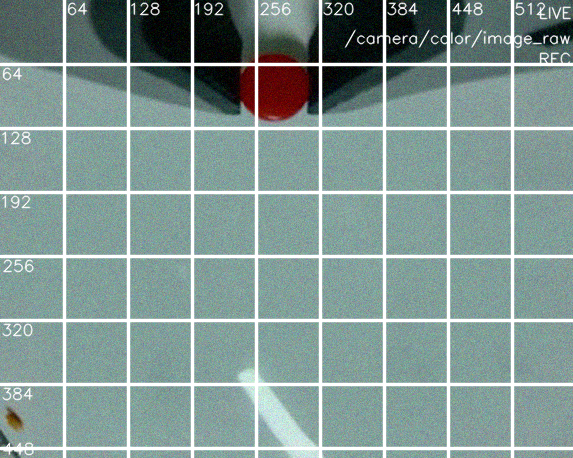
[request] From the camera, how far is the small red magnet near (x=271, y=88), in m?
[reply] The scene depth at the small red magnet near (x=271, y=88) is 0.103 m.
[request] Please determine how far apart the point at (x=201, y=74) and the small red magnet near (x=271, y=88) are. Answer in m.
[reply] As the crow flies, the point at (x=201, y=74) to the small red magnet near (x=271, y=88) is 0.036 m.
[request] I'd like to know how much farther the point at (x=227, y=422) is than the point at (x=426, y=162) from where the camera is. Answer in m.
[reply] From the camera, the point at (x=227, y=422) is more distant than the point at (x=426, y=162) by 0.033 m.
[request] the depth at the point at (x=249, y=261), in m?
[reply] From the lens, the point at (x=249, y=261) is about 0.134 m away.
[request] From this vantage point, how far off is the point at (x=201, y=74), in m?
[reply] The point at (x=201, y=74) sits 0.076 m from the camera.
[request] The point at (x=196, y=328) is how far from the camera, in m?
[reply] The distance from the camera to the point at (x=196, y=328) is 0.142 m.
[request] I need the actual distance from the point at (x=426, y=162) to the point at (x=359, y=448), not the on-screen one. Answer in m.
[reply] A string stretched from the point at (x=426, y=162) to the point at (x=359, y=448) would measure 0.206 m.
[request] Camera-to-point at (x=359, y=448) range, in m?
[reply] The scene depth at the point at (x=359, y=448) is 0.158 m.
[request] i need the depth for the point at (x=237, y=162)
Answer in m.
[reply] Looking through the camera, the point at (x=237, y=162) is about 0.125 m away.
